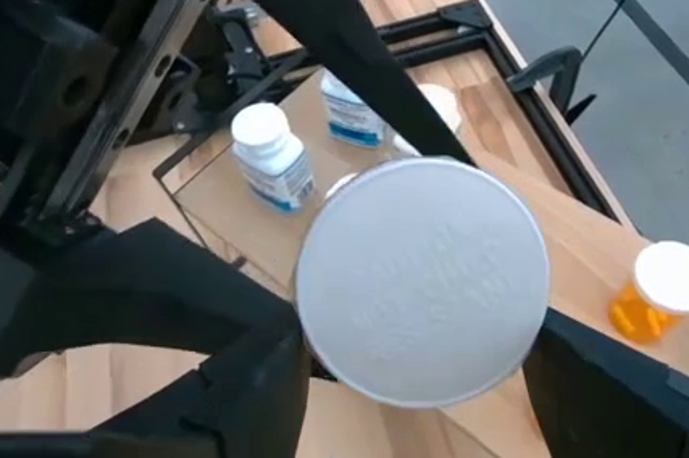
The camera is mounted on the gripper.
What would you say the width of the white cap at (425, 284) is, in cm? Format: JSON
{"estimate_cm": 4.5}
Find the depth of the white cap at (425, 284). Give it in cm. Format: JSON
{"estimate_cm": 9.2}
